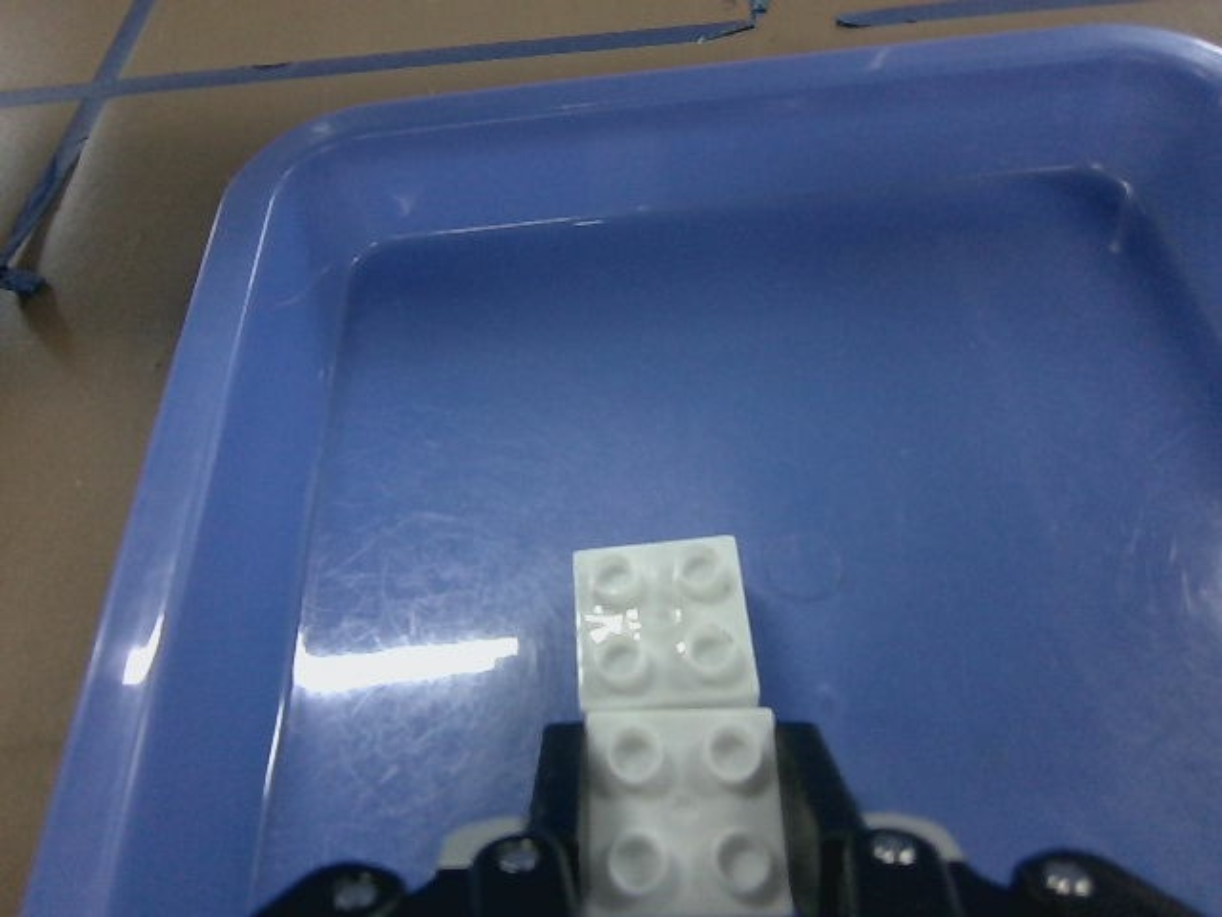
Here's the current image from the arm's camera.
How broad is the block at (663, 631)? I'd say 3.1cm.
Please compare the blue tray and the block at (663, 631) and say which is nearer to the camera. The block is closer.
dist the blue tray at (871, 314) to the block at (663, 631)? About 11.0cm, straight-line.
